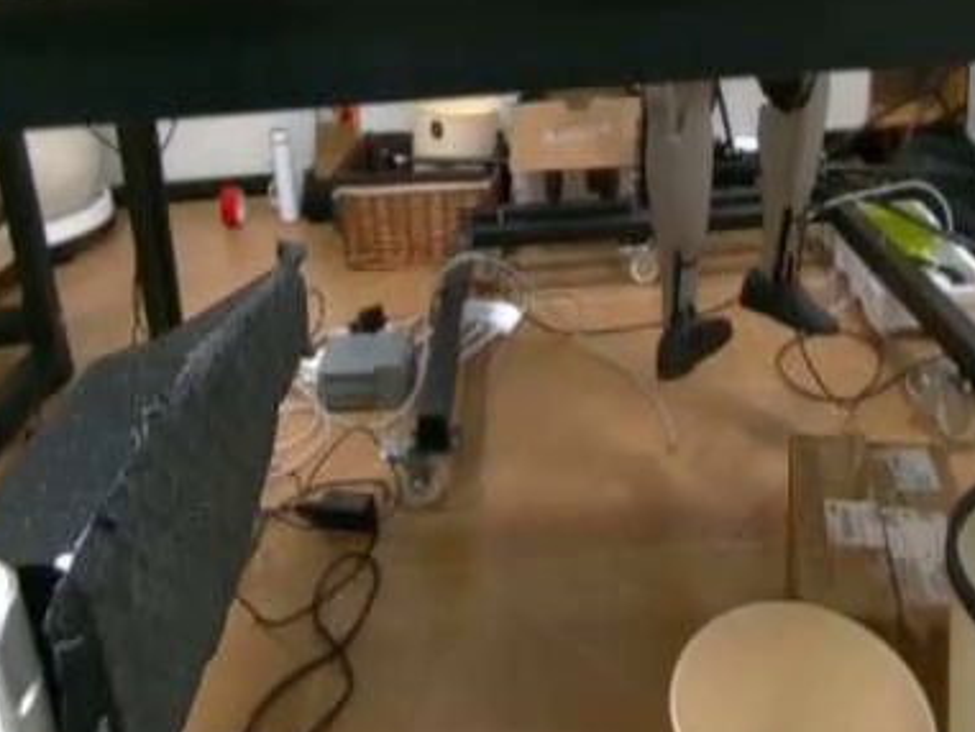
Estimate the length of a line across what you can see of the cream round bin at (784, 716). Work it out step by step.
Actual span ≈ 22.6 cm
Edges: (671, 716), (932, 716)
Apparent span = 932 - 671 = 261 px
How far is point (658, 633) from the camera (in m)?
1.168
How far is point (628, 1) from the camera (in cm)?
29.2
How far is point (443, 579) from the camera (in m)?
1.280
